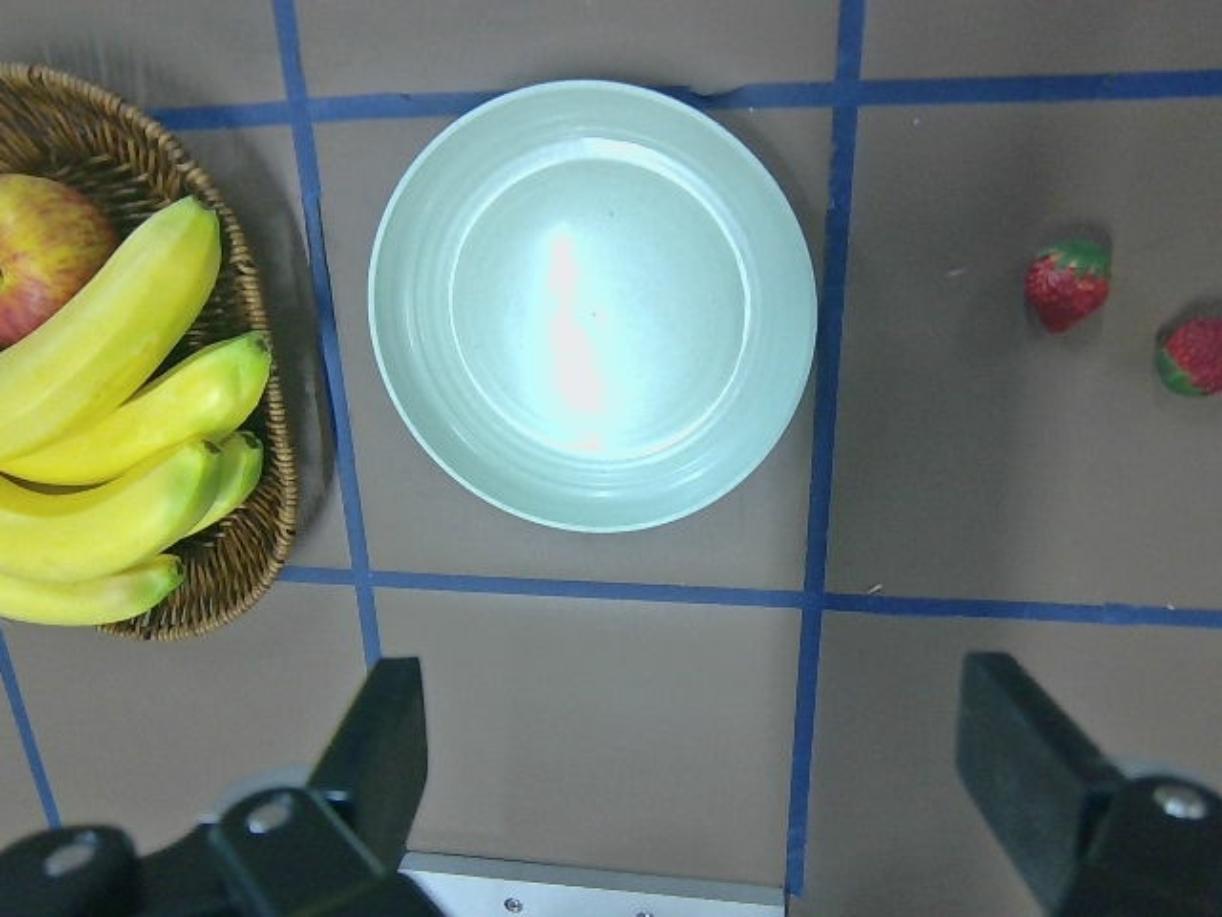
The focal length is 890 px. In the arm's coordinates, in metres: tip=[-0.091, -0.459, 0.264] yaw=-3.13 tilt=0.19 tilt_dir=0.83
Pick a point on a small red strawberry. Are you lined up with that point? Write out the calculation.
Small red strawberry: pixel (1066, 276)
Going straight down, the gripper lands at: (736, 349)
Offset right in the image ≈ 0.129 m
Offset up in the image ≈ 0.036 m
Image right, in the arm's axes = (cos(yaw), sin(yaw)) = (cos(-3.13), sin(-3.13)) = (-1.000, -0.012)
Image up, in the arm's axes = (-sin(yaw), cos(yaw)) = (0.012, -1.000)
Move = offset right · image right + offset up · image up = 0.129 · (-1.000, -0.012) + 0.036 · (0.012, -1.000) = (-0.129, -0.038) m
Goal = tip + move = (-0.091, -0.459) + (-0.129, -0.038) = (-0.220, -0.497) m
Length of the move = √((-0.129)² + (-0.038)²) = 0.134 m
Lined up (within 0.02 m)? 0.134 ≥ 0.02, so no
